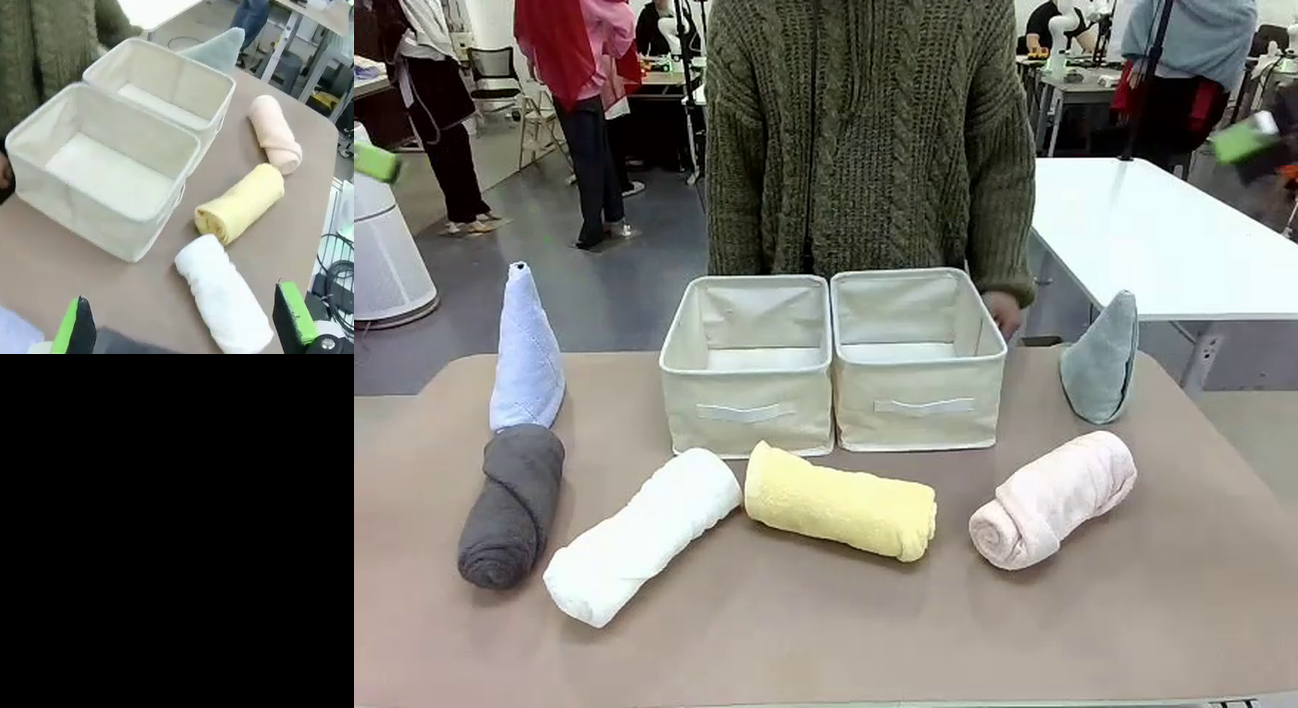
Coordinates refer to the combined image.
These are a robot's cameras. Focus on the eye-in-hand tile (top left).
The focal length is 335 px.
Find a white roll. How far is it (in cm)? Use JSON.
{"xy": [223, 296], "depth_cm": 50.0}
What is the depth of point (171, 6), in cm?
127.2
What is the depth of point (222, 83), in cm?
72.5
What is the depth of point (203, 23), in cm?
336.4
